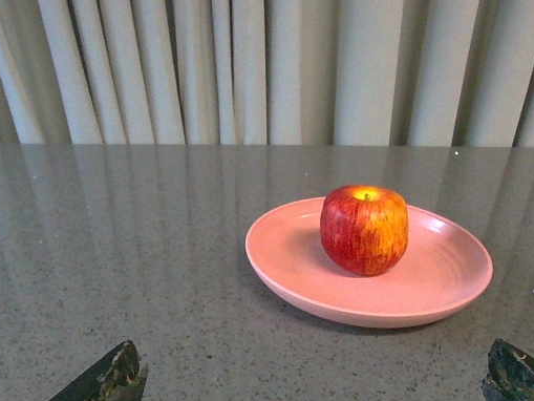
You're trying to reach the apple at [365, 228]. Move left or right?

right

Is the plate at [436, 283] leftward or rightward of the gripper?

right

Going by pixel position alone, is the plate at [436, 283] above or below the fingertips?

above

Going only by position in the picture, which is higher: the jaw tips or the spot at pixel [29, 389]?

the jaw tips

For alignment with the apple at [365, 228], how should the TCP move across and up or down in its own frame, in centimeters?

right 6.2 cm and down 6.4 cm

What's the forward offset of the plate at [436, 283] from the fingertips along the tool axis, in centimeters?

19.8 cm

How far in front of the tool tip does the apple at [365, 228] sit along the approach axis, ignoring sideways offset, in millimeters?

196 mm

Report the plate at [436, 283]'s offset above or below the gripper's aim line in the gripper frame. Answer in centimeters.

down 11.4 cm

